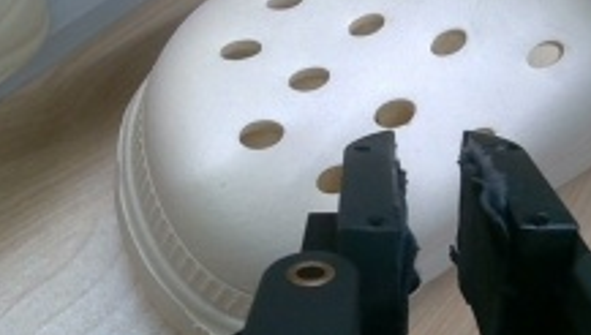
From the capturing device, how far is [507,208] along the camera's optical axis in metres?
0.081

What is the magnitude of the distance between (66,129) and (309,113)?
0.091 metres

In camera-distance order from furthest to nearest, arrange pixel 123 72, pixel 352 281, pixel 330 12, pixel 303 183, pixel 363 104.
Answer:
pixel 123 72
pixel 330 12
pixel 363 104
pixel 303 183
pixel 352 281

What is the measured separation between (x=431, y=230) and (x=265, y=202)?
47 mm

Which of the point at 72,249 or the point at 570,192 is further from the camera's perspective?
the point at 570,192

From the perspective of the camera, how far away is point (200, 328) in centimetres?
16.0

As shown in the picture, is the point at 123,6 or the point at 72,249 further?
the point at 123,6

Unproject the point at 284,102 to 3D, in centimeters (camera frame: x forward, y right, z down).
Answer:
(14.0, -0.2, -1.5)

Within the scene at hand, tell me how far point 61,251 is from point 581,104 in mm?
153

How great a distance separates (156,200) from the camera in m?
0.143

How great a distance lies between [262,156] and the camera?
127 mm

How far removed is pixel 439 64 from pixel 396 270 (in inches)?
3.61

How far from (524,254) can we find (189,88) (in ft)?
0.305

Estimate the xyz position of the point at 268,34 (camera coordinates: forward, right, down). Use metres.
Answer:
(0.158, -0.007, -0.035)

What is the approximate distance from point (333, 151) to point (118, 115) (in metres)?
0.092

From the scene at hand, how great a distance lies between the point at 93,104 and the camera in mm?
198

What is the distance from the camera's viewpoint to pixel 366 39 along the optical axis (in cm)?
16.3

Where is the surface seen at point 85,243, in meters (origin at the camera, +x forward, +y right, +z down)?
(0.178, -0.059, 0.022)

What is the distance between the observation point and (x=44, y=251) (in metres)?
0.175

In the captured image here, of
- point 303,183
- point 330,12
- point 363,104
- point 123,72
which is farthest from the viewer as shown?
point 123,72

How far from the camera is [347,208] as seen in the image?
0.278 feet

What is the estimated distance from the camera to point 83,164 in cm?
18.8
